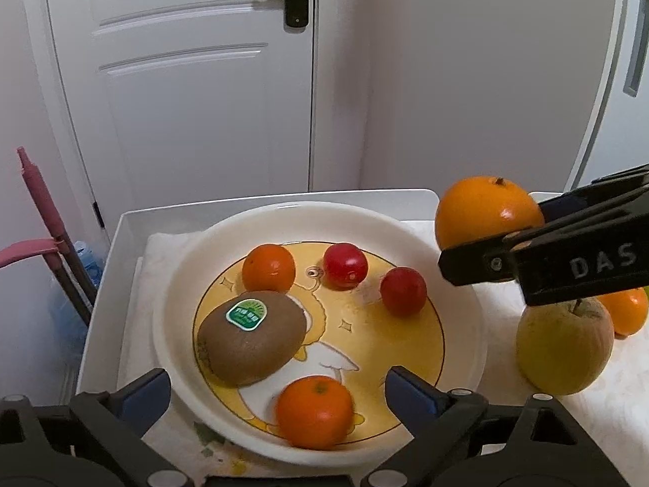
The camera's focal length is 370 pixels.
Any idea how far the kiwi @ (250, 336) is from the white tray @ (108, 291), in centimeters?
10.3
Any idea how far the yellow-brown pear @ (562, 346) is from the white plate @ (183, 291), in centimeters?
23.8
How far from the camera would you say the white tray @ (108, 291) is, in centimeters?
22.2
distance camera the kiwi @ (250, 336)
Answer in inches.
7.3
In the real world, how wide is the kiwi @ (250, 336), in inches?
1.8
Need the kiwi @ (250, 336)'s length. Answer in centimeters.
6.5
